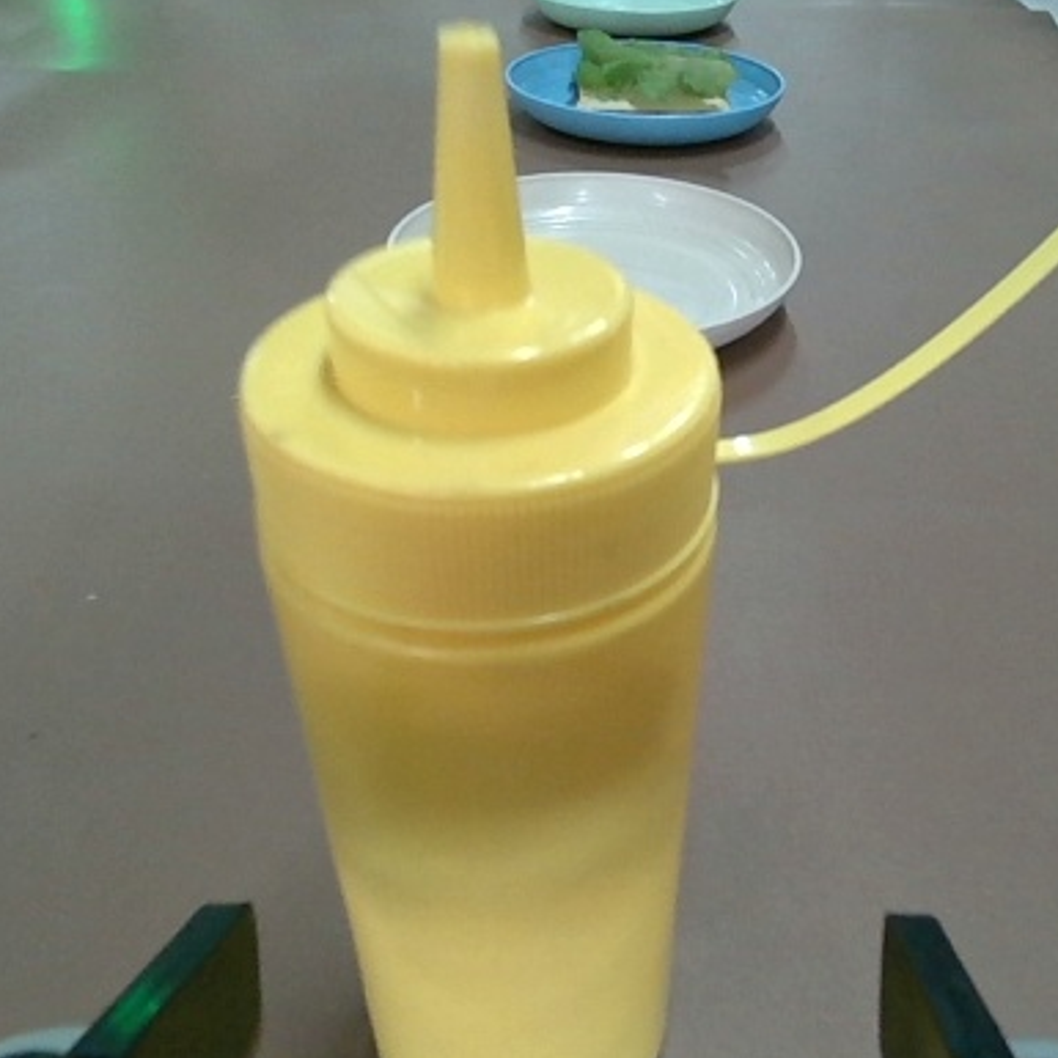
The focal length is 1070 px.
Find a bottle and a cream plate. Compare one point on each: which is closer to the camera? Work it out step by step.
Bottle: pixel (482, 421), depth ~ 11.5 cm
Cream plate: pixel (688, 243), depth ~ 55.5 cm
Comparison: 11.5 < 55.5
Closer to the camera: bottle
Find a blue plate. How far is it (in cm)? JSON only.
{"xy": [542, 78], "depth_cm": 76.6}
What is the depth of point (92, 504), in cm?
37.6
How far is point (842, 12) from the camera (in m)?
1.036
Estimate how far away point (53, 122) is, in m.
0.697
